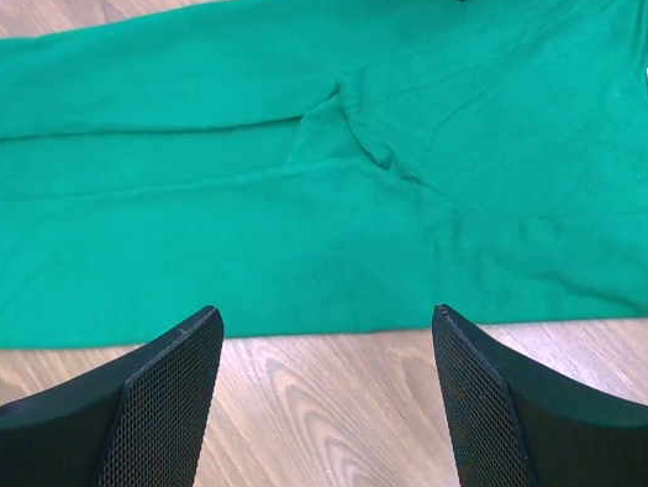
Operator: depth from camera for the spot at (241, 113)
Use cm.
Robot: 35.2cm
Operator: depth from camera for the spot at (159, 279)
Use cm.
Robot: 34.1cm
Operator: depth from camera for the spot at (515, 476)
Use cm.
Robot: 7.6cm
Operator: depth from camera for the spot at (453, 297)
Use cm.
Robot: 29.1cm
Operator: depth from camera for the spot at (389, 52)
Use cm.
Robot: 33.3cm
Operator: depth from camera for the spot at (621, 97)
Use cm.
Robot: 28.9cm
